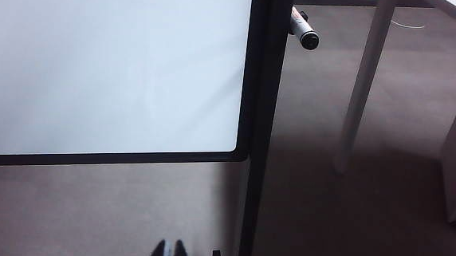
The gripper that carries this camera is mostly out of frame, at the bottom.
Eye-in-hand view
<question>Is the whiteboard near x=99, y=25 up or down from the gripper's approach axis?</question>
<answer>down</answer>
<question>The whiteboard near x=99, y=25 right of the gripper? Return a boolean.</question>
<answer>False</answer>
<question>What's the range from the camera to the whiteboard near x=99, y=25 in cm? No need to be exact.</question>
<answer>36</answer>
